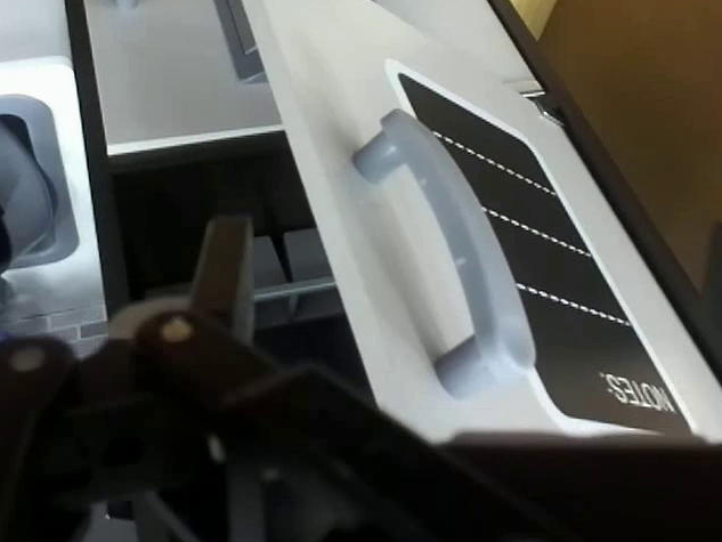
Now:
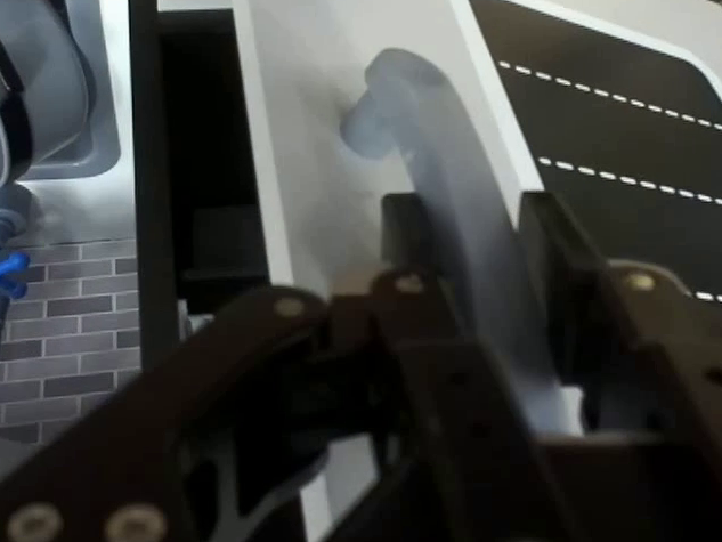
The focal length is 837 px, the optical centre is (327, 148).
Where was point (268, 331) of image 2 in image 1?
on the gripper
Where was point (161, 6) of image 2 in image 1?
[111, 149]
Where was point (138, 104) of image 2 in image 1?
[100, 232]
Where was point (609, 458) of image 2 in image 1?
on the gripper
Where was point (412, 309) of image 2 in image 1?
on the gripper
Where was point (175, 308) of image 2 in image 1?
hidden
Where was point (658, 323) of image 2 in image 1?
on the gripper
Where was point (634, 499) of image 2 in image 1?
on the gripper
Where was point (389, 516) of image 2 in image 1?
on the gripper
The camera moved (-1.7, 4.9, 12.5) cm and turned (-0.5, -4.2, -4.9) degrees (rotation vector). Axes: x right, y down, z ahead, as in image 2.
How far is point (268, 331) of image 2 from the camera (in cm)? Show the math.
Same point in image 1: it moves with the camera, so can't triangulate
Estimated depth ≈ 11.3 cm
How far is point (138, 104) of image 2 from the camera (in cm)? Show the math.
Same point in image 1: (100, 232)
Lens distortion: small
Corrected for the turn = (100, 232) rotated by (0.5, 4.2, 4.9) degrees = (159, 207)
Parallax in y = 207 − 104 = 103 px
Pixels from centre = 207 − 148 = 59 px
Depth = (focal length × move down − pixels from centre × move ahead) ÷ parallax = (837 × 4.9 − 59 × 12.5) ÷ 103 = (4101.3 − 737.5) ÷ 103 = 3363.8 ÷ 103 = 32.7 cm
